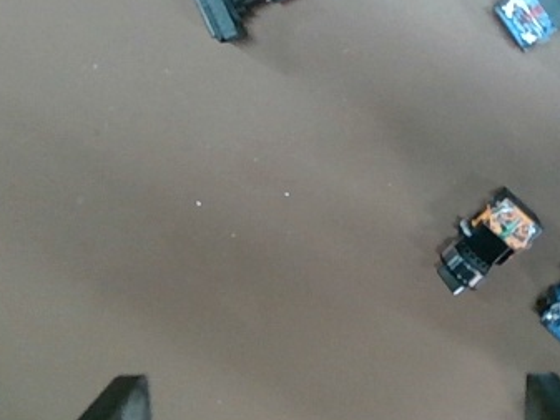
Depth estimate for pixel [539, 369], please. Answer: Approximately 46.9 centimetres.
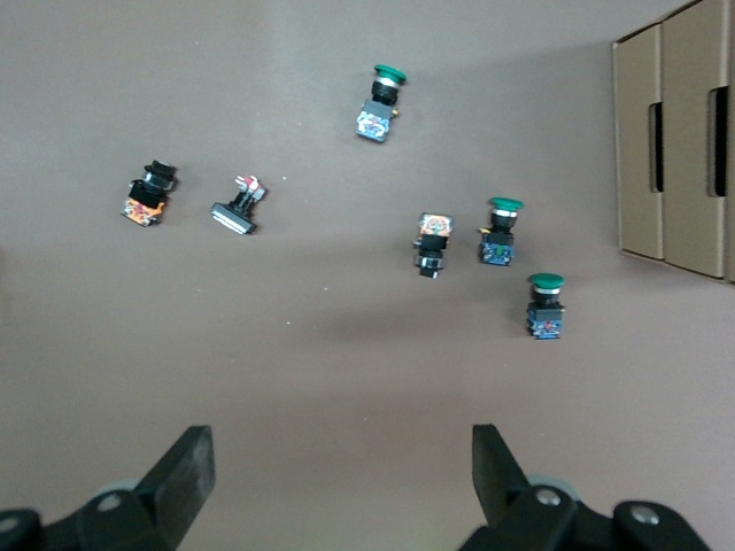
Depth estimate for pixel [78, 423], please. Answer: Approximately 61.9 centimetres.
